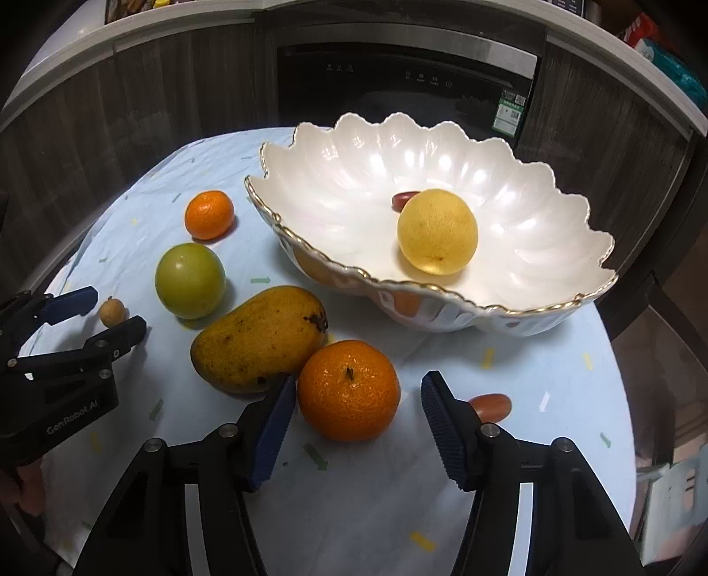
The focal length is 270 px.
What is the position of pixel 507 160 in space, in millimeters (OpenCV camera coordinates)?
(166, -161, 237)

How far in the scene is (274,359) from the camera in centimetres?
11.8

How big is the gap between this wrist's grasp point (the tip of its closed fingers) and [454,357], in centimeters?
6.1

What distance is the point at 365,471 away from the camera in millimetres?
113

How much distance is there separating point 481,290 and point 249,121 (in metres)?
0.727

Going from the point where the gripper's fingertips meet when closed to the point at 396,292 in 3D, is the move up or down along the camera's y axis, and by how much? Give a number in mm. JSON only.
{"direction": "up", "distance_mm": 41}

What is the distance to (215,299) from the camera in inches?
5.87

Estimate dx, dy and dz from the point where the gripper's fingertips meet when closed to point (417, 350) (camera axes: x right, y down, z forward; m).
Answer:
(0.033, -0.010, 0.026)

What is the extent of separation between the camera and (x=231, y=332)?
0.399 ft

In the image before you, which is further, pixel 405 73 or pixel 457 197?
pixel 405 73

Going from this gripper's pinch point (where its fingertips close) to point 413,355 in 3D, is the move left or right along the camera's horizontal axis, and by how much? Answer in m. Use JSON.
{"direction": "right", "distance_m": 0.031}

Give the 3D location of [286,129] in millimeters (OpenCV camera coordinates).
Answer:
(-122, -298, 381)

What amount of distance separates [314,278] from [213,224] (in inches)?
4.88

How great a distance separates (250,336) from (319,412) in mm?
47

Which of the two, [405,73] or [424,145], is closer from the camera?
[424,145]

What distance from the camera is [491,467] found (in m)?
0.057

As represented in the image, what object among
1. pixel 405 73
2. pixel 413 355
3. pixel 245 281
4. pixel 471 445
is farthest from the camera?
pixel 405 73

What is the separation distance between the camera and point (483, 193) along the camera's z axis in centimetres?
25.4

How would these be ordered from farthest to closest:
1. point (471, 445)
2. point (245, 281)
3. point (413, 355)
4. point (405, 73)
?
point (405, 73), point (245, 281), point (413, 355), point (471, 445)

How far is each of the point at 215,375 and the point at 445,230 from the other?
0.473ft

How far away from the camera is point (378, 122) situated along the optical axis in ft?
1.603

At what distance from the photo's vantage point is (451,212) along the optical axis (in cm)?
14.7

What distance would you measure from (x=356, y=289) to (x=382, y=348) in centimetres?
4.7

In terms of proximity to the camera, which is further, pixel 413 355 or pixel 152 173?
pixel 152 173

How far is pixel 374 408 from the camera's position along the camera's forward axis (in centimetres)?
10.5

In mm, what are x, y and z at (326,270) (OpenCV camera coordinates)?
(-13, -15, 115)

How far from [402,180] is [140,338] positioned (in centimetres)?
27.7
